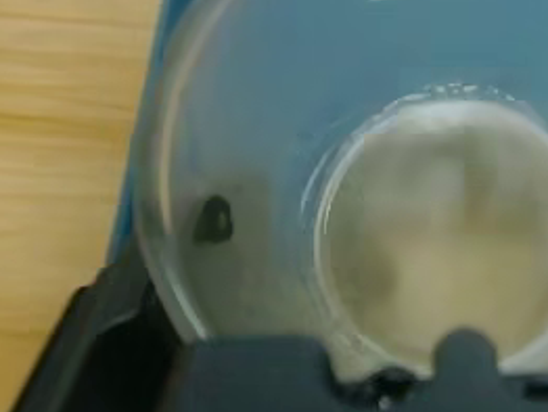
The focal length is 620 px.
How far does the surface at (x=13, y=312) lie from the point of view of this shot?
6.9 inches
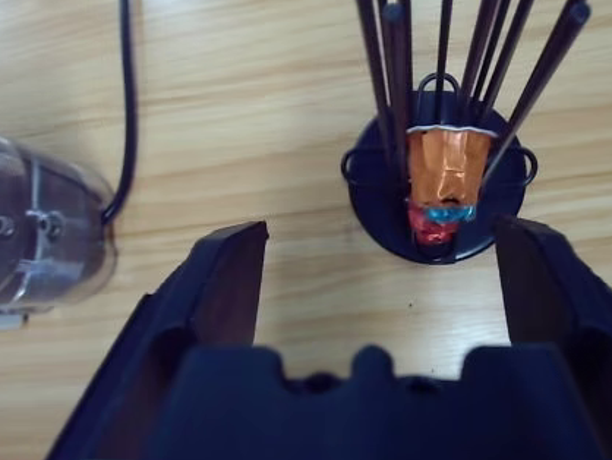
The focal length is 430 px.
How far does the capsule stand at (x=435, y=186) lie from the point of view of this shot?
5.6 inches
